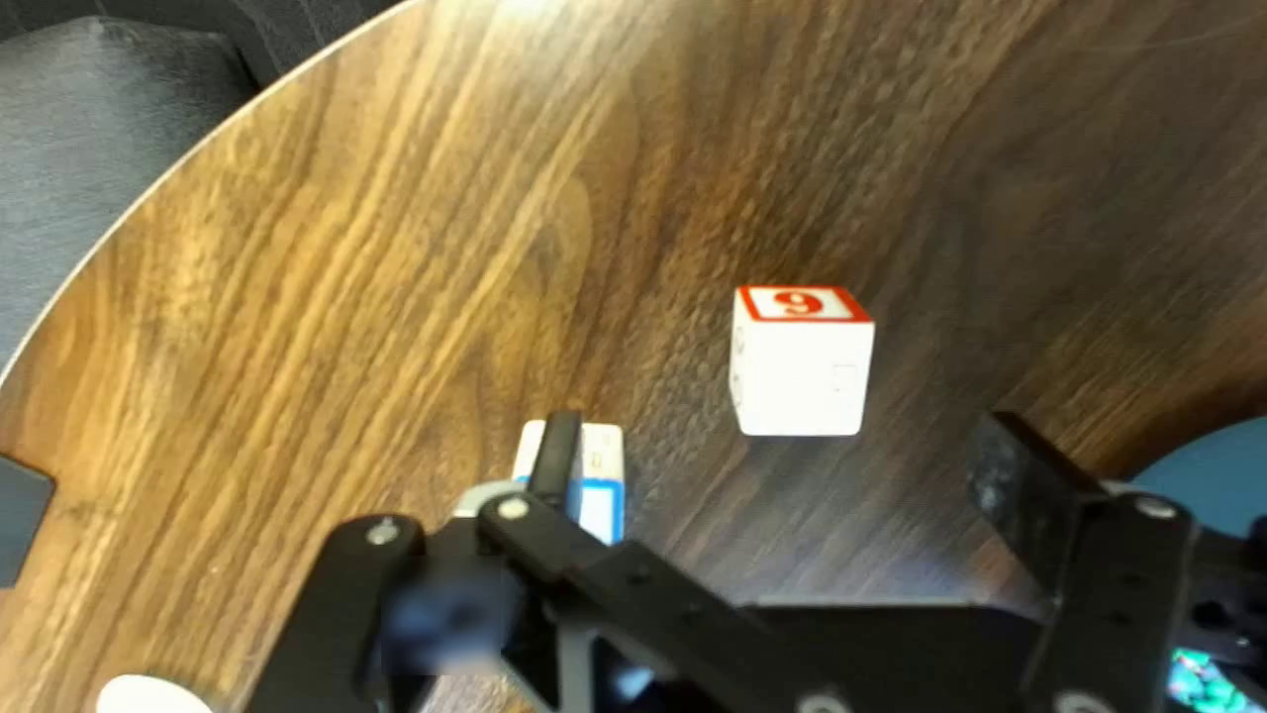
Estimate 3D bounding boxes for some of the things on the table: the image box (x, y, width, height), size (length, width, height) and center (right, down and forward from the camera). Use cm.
- white number block: [730, 286, 145, 150], [3.3, 3.1, 3.1], [4.0, -0.1, 19.0] cm

